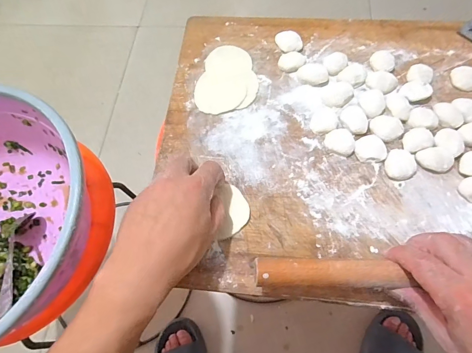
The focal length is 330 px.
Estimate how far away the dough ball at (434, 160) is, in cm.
37.6
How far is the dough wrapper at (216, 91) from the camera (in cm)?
44.0
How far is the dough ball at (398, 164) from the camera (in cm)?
37.4
